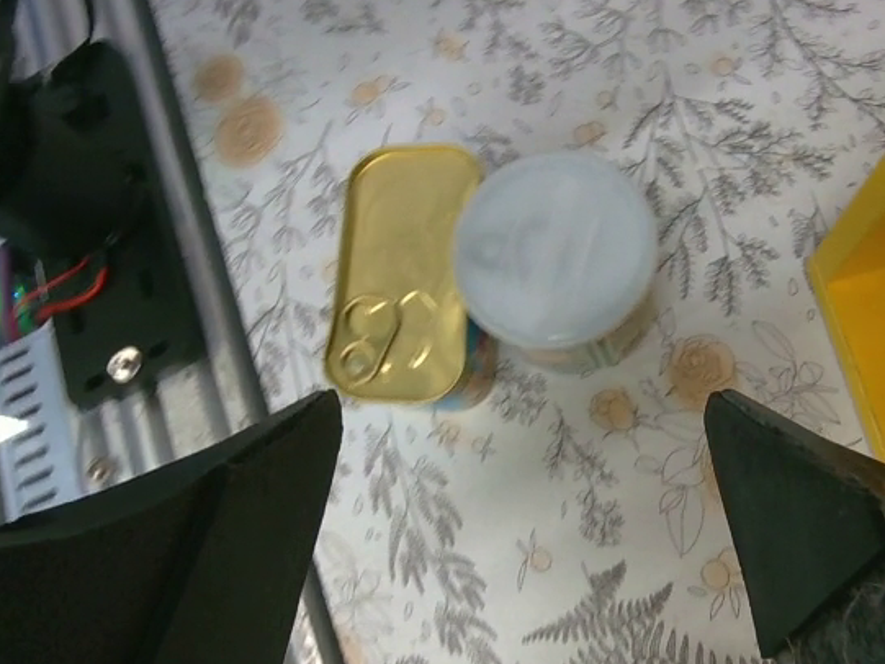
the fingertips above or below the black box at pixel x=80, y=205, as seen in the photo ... Below.
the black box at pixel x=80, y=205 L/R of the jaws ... Left.
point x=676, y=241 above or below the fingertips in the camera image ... Above.
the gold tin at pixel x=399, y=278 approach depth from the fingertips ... 8.5 cm.
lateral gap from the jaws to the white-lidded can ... 0.9 cm to the right.
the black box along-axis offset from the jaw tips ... 14.4 cm.
